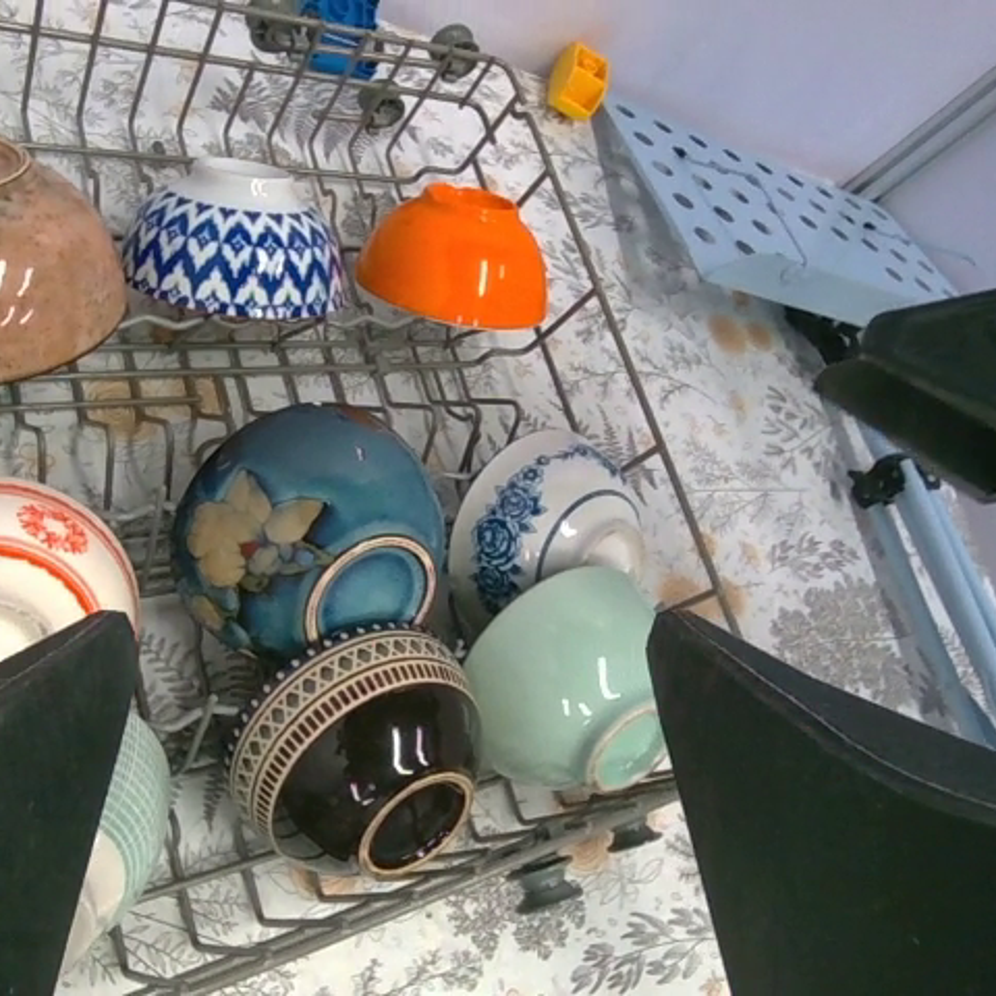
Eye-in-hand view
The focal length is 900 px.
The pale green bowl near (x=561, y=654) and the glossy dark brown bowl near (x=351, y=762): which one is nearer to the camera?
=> the glossy dark brown bowl
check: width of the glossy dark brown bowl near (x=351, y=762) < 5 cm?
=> nope
